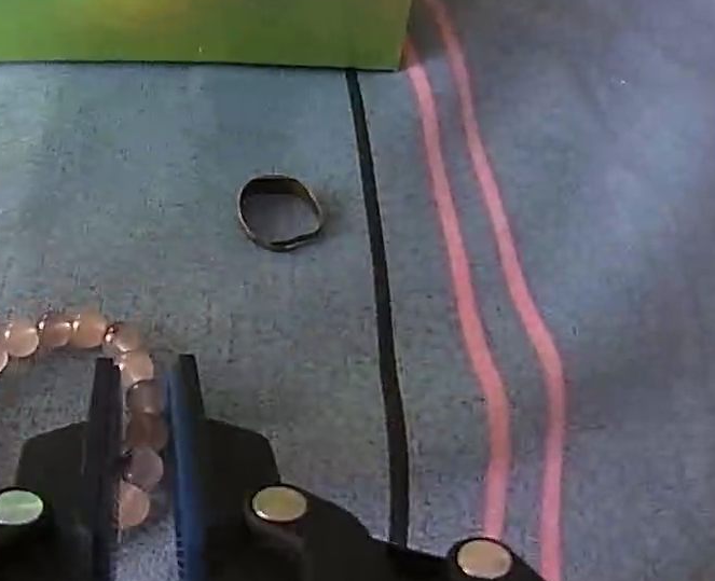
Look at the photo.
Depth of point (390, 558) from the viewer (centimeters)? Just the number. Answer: 8.2
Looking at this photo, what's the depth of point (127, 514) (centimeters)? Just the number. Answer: 11.4
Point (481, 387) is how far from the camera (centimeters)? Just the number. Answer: 14.5
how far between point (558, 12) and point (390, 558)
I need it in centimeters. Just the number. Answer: 22.3
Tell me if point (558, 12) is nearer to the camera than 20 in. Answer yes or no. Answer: Yes.
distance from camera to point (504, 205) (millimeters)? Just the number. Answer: 178
